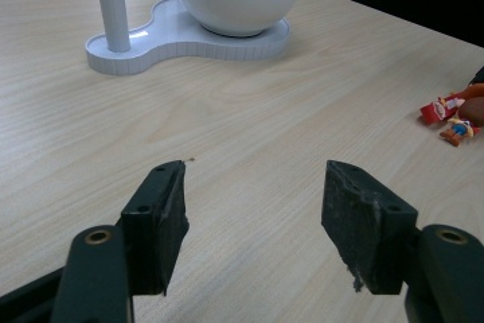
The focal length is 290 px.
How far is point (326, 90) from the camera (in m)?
0.288
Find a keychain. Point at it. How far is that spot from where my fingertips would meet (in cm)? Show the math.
Where the fingertips would meet: pixel (256, 181), depth: about 11.4 cm
Keychain: pixel (464, 115), depth: about 25.5 cm
Forward = object depth - fingertip depth = 25.5 - 11.4 = 14.1 cm
Right of the fingertips: about 19.6 cm
Down from the fingertips: about -4.9 cm
Straight-line distance = sqrt(forward^2 + right^2 + down^2) = sqrt(14.1^2 + 19.6^2 + (-4.9)^2) = 24.6 cm
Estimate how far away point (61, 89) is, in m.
0.234
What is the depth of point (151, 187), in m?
0.083
